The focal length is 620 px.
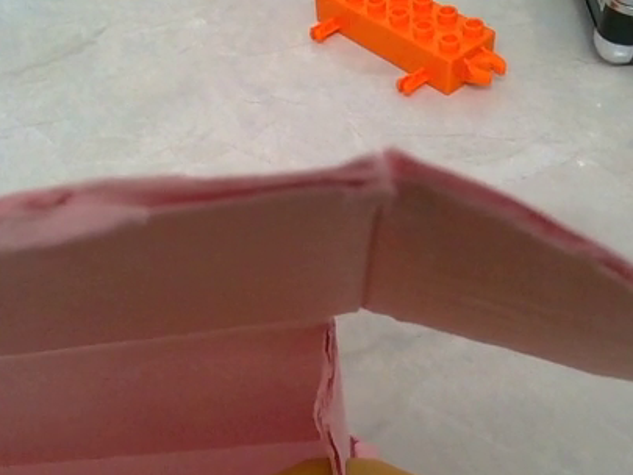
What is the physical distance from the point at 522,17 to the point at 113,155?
22.0cm

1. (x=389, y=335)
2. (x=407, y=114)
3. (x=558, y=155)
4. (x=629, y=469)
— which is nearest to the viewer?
(x=629, y=469)

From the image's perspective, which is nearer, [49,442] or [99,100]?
[49,442]

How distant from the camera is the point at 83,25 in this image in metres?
0.360

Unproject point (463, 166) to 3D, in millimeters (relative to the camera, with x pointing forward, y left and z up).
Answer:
(259, -62, 30)

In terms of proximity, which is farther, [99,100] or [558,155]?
[99,100]

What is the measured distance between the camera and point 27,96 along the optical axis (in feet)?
1.053

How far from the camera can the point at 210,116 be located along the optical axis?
11.69 inches

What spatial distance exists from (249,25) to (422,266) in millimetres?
291

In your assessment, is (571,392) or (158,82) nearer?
(571,392)

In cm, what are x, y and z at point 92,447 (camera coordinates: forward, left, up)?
(13.7, 5.0, -4.8)

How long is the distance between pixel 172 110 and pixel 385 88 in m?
0.103

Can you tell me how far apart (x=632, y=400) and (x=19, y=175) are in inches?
10.40

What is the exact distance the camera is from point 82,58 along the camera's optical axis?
339mm

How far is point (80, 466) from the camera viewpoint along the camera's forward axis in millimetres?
143

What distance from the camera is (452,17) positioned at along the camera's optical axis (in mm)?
290

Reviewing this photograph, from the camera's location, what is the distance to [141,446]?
0.137 m

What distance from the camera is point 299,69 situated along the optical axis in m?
0.313

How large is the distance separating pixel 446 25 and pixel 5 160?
0.709 feet

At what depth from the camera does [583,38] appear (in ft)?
1.014

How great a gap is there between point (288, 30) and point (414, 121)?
3.99 inches

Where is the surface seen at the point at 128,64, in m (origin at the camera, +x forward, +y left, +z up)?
(0.330, 0.099, 0.091)

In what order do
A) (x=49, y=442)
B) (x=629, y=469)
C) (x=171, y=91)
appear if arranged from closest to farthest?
(x=49, y=442)
(x=629, y=469)
(x=171, y=91)
